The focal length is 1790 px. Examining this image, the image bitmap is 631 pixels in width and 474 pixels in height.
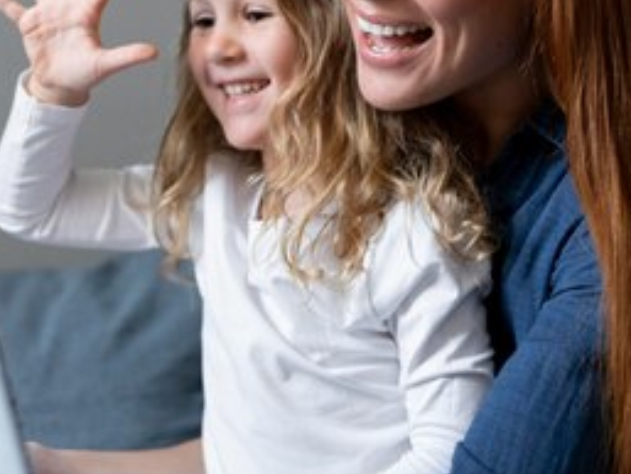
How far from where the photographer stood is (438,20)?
4.29ft

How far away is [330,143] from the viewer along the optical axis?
4.75 ft

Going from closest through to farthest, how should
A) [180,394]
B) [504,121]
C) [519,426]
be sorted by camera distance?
[519,426], [504,121], [180,394]

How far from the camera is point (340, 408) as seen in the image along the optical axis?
4.66ft

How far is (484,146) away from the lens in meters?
1.46

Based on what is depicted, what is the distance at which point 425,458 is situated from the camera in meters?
1.29

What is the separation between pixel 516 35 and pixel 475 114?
0.38 feet

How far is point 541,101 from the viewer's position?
1.41m

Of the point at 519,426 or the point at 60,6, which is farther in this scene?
the point at 60,6

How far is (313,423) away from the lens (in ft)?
4.68

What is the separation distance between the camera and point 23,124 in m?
1.52

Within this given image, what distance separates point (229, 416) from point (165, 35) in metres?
0.74

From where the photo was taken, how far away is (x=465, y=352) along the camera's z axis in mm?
1338

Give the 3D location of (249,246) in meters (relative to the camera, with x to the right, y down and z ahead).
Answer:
(-0.06, 0.01, 1.50)

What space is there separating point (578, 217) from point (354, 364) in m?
0.22

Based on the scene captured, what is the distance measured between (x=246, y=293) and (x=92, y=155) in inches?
26.9

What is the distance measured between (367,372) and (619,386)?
0.78ft

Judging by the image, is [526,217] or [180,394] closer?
[526,217]

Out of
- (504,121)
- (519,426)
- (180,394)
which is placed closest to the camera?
(519,426)

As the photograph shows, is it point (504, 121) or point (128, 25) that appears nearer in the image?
point (504, 121)

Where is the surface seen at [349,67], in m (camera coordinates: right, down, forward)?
(0.03, -0.14, 1.49)

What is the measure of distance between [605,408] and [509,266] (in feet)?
0.56

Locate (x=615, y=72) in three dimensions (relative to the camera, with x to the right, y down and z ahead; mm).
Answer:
(211, -117, 1287)
